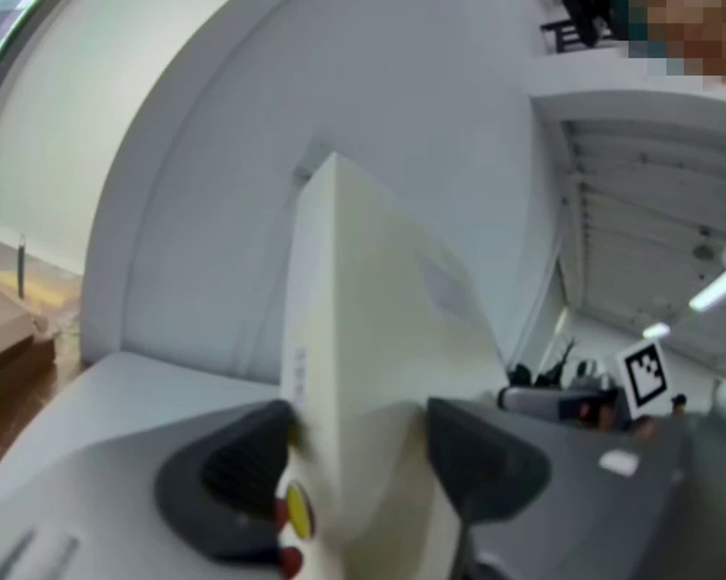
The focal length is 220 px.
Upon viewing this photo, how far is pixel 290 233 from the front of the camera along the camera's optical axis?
17.47 inches

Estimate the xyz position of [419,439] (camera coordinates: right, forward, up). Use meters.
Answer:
(0.027, 0.089, -0.070)

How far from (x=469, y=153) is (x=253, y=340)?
884mm

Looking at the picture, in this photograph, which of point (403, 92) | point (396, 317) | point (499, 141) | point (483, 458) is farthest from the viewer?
point (499, 141)

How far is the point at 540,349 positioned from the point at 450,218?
157.96 inches

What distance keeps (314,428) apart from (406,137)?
0.656 meters

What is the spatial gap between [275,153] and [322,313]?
434 millimetres

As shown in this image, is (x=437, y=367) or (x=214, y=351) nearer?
(x=437, y=367)

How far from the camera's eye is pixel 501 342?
1.300 meters

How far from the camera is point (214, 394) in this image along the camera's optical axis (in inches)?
13.49

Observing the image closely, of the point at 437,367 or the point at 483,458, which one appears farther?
the point at 437,367

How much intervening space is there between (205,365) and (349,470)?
19.58 inches

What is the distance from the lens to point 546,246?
140.8cm

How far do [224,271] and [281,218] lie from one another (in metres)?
0.156

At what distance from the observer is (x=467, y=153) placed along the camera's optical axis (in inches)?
25.80

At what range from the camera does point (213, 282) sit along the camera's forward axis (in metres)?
0.383

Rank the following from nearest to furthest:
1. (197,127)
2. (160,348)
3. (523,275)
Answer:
(197,127) < (160,348) < (523,275)

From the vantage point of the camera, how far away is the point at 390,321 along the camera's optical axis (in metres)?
0.101

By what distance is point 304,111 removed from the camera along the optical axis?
37.8 cm

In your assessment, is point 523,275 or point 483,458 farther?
point 523,275

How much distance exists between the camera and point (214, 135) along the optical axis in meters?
0.309

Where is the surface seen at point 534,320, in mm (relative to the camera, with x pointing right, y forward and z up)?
(1416, 1538, -247)

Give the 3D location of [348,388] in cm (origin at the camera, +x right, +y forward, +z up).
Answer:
(-0.5, 7.7, -3.7)
